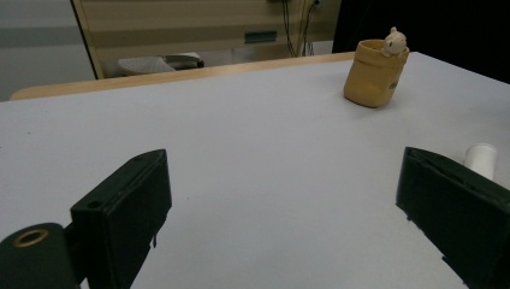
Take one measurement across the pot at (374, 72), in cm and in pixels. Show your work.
Actual size ≈ 6.7 cm
Edge pixels: (354, 58), (400, 74)
Size in the image = √((400 - 354)² + (74 - 58)²) = 49 px
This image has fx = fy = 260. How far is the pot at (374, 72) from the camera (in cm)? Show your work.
Distance from the camera = focal length · actual size / size in the image = 260 · 6.7 / 49 = 35.6 cm
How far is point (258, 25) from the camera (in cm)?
152.1
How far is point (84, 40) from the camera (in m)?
1.161
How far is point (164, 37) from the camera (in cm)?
132.9
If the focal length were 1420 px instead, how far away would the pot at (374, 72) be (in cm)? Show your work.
Distance from the camera = focal length · actual size / size in the image = 1420 · 6.7 / 49 = 194.2 cm
